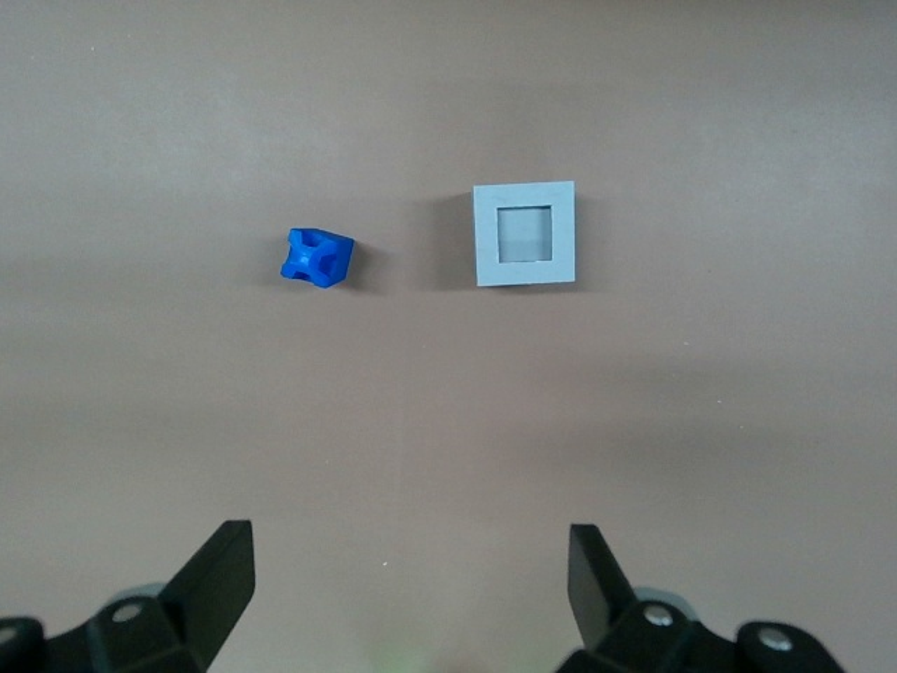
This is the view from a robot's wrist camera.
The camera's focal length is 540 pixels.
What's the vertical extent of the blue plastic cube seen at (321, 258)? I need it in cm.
approximately 9.5 centimetres
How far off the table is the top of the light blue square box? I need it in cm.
approximately 7.9 centimetres
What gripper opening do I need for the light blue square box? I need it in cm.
approximately 8.9 centimetres
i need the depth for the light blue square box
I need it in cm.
approximately 50.2 centimetres
